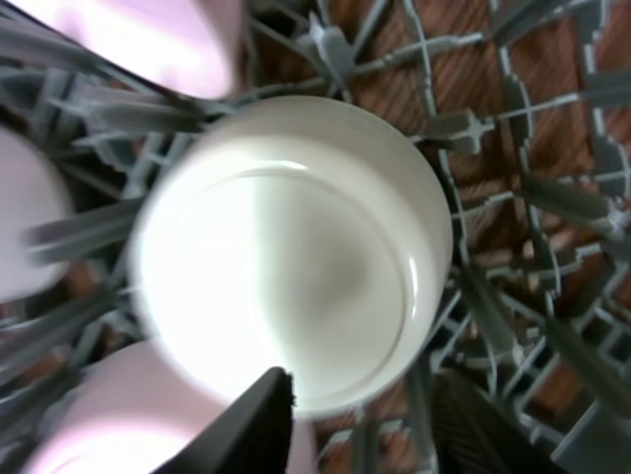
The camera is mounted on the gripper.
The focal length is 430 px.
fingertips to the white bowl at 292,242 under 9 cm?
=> Yes
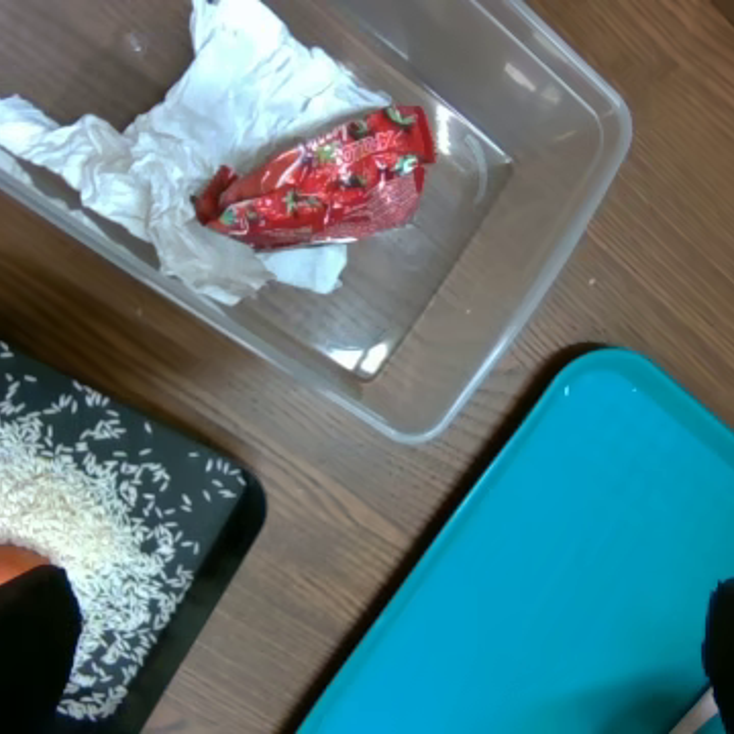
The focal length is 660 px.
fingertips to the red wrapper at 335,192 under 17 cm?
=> No
